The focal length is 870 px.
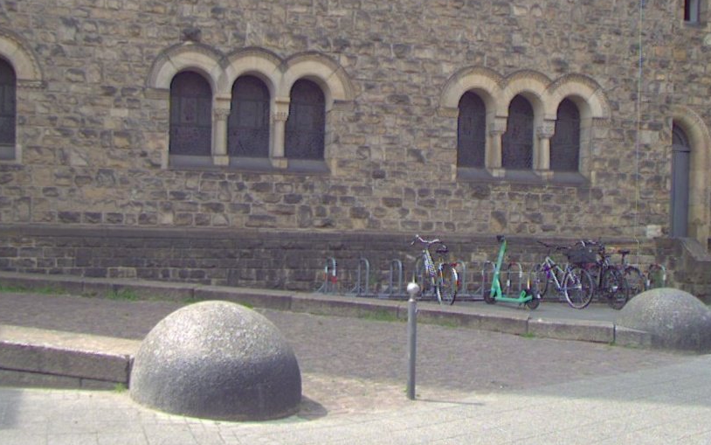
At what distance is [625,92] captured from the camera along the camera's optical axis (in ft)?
56.7

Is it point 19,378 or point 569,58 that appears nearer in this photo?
point 19,378

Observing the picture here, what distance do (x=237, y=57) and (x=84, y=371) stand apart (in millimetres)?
9117

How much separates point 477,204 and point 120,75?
677 centimetres

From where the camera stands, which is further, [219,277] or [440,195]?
[440,195]

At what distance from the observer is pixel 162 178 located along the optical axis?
46.8 ft

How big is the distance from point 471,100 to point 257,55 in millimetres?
4304

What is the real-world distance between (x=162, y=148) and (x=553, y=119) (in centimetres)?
744

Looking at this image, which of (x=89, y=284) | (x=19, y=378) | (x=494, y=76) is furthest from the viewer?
(x=494, y=76)

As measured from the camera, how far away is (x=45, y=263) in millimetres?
13545

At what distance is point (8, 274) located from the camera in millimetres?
11607

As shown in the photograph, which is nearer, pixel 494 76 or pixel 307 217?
pixel 307 217

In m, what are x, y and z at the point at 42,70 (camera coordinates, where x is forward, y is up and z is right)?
(13.63, 2.35, -5.02)

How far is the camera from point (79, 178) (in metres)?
13.8

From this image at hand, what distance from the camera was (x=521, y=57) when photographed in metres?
16.5

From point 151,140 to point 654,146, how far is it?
32.1 ft

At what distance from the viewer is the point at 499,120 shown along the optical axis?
54.0 feet

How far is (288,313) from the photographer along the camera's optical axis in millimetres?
11479

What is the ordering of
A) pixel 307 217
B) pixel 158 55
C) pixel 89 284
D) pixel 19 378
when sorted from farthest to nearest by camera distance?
pixel 307 217, pixel 158 55, pixel 89 284, pixel 19 378

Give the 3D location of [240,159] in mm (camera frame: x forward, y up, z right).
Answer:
(14908, 1040, -1995)

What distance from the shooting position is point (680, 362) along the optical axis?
32.6 feet

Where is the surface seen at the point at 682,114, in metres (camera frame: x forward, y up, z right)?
(19.10, 2.21, 6.95)

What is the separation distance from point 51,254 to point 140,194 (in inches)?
67.0
